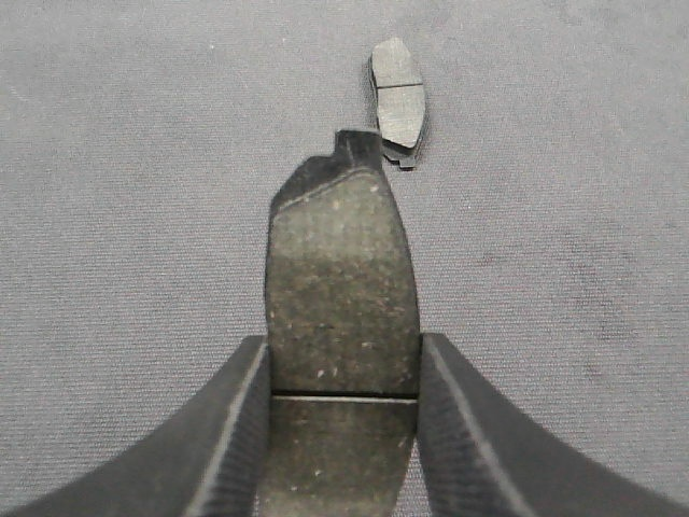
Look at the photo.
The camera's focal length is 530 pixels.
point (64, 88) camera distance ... 15.2 inches.
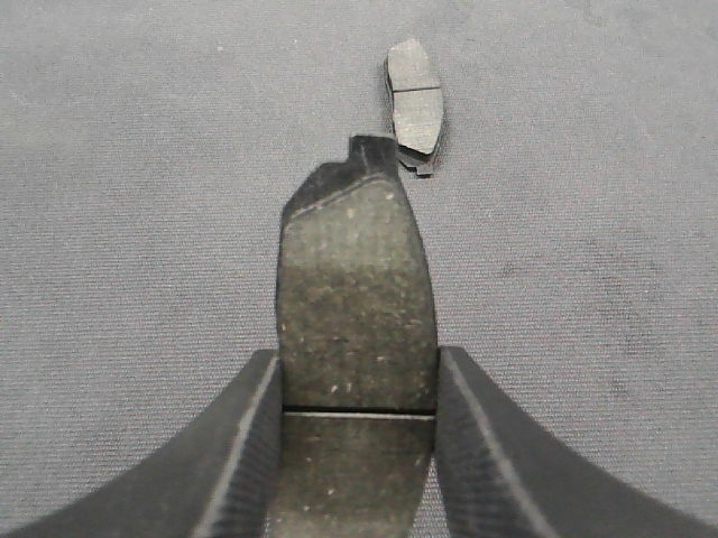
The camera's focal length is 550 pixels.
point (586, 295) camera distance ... 12.7 inches.
